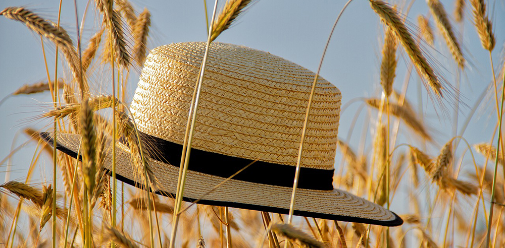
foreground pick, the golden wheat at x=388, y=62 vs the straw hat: The straw hat
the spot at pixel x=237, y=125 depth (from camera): 0.555 m
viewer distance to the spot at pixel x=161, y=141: 0.550 m
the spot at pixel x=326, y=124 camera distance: 0.590 m
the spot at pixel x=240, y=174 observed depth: 0.557 m
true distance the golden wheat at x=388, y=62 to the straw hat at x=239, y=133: 0.205 m
